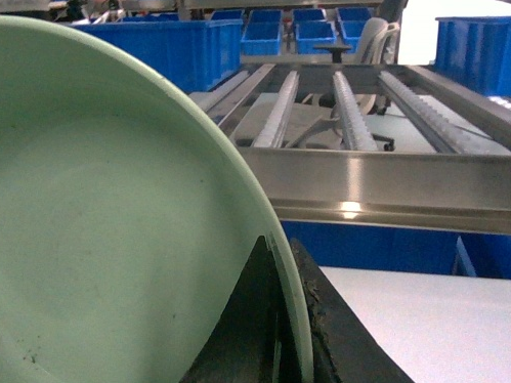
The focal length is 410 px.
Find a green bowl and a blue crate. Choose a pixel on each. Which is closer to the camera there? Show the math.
Green bowl: at (85, 218), depth ~ 12.2 cm
Blue crate: at (504, 55), depth ~ 85.8 cm
Depths: 12.2 < 85.8
Answer: green bowl
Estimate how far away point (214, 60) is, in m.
1.063
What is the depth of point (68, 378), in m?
0.123
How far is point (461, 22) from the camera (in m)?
1.005
